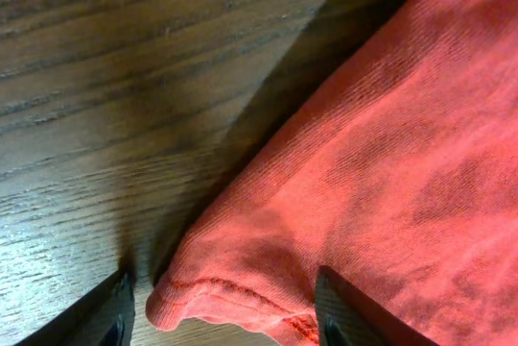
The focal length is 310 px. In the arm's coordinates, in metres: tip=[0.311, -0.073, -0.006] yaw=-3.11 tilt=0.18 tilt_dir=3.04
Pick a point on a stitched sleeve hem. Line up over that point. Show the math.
Stitched sleeve hem: at (225, 294)
Going straight down, the gripper lands at: (223, 284)
Offset right in the picture ≈ 0.001 m
Offset up in the picture ≈ -0.004 m
Picture right, in the arm's axes = (cos(yaw), sin(yaw)) = (cos(-3.11), sin(-3.11)) = (-1.000, -0.032)
Picture up, in the arm's axes = (-sin(yaw), cos(yaw)) = (0.032, -1.000)
Move = offset right * picture right + offset up * picture up = 0.001 * (-1.000, -0.032) + (-0.004) * (0.032, -1.000) = (-0.001, 0.004) m
Goal = tip + move = (0.311, -0.073) + (-0.001, 0.004) = (0.310, -0.069) m
Length of the move = sqrt((-0.001)^2 + 0.004^2) = 0.004 m
Already lined up (within 0.02 m)? 0.004 < 0.02, so yes
